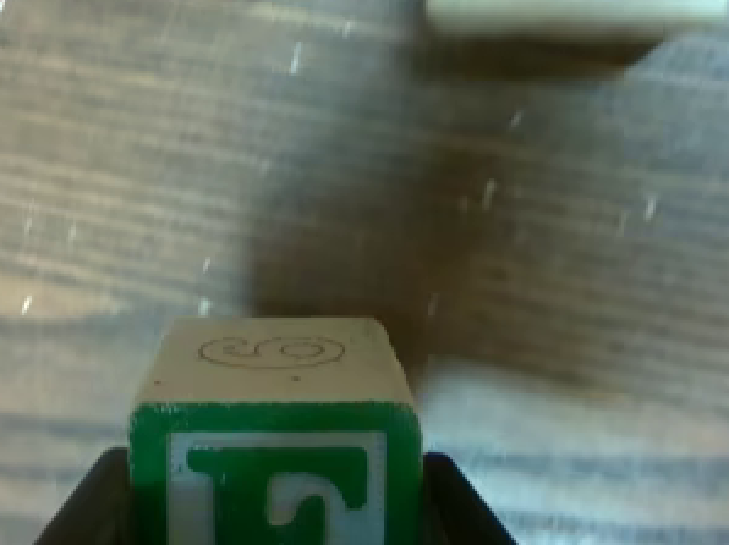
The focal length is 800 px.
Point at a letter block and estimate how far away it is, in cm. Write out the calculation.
Location: (275, 424)
Edges: (133, 482), (419, 482)
Size in the image = 419 - 133 = 286 px
Real size: about 2.9 cm
Depth = focal length * real size / size in the image = 800 * 2.9 / 286 = 8.1 cm
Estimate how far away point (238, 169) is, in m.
0.125
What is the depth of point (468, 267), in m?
0.118
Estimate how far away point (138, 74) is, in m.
0.126
